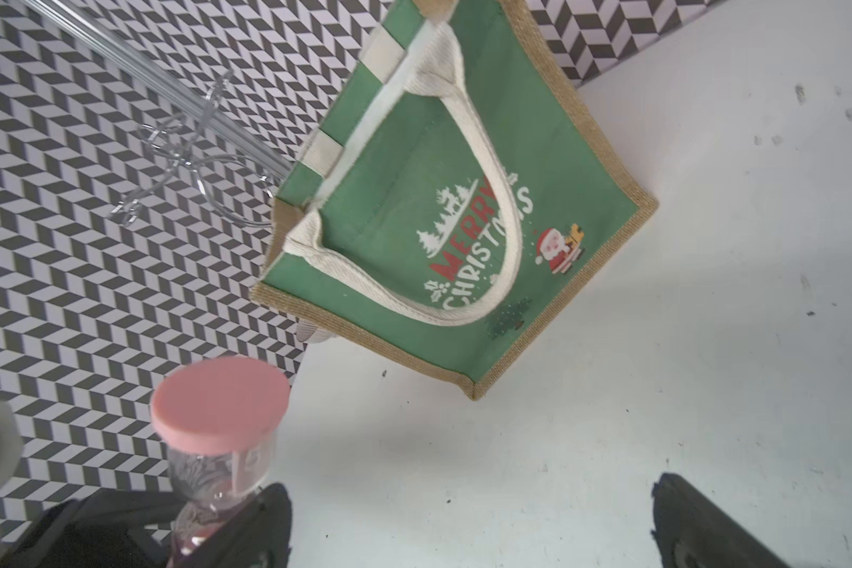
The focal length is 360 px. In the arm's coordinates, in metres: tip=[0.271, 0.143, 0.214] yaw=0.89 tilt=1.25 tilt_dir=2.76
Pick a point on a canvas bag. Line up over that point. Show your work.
Canvas bag: at (411, 196)
Spot straight below the gripper: (677, 561)
Error right in the picture ≈ -0.049 m
Error up in the picture ≈ 0.178 m
Picture right, in the arm's axes = (cos(yaw), sin(yaw)) = (cos(0.89), sin(0.89)) = (0.629, 0.777)
Picture up, in the arm's axes = (-sin(yaw), cos(yaw)) = (-0.777, 0.629)
Move = error right · picture right + error up · picture up = -0.049 · (0.629, 0.777) + 0.178 · (-0.777, 0.629) = (-0.169, 0.074) m
Target = tip + move = (0.271, 0.143) + (-0.169, 0.074) = (0.102, 0.217) m
Distance to move = √((-0.169)² + 0.074²) = 0.184 m
Lined up to begin with (within 0.02 m)? 0.184 ≥ 0.02, so no
